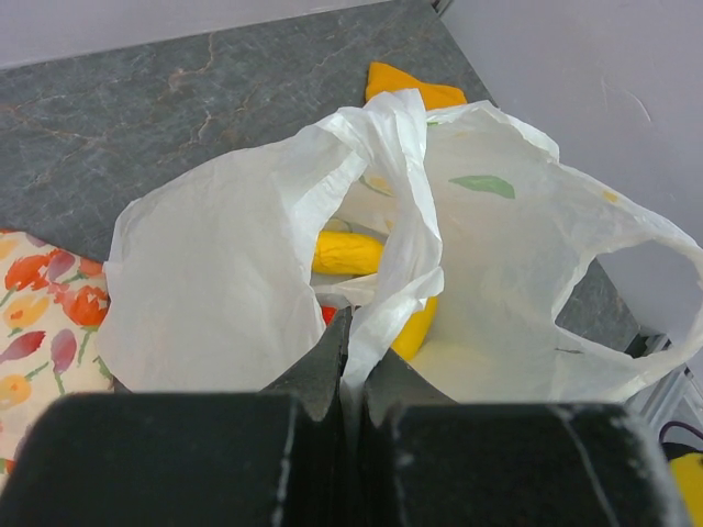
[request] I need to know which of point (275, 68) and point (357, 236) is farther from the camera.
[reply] Point (275, 68).
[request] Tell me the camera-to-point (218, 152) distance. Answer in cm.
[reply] Approx. 49.4 cm.
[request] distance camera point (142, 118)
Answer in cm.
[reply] Approx. 46.7 cm.
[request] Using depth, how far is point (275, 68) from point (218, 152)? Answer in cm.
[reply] Approx. 15.7 cm.
